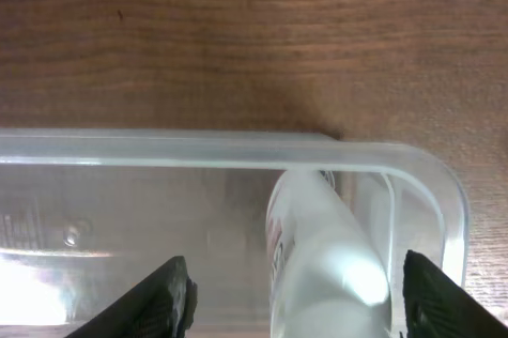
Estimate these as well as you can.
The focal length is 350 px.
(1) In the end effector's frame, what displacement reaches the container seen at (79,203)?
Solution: left 0.112 m, down 0.035 m and forward 0.087 m
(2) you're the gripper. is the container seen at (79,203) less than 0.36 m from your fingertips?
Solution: yes
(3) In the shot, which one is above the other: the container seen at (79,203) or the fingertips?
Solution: the container seen at (79,203)
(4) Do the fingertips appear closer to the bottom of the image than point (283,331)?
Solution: no
